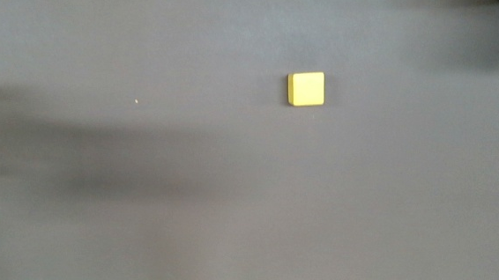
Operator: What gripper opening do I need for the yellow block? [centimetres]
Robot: 5.6 cm
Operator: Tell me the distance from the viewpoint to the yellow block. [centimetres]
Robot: 55.2 cm
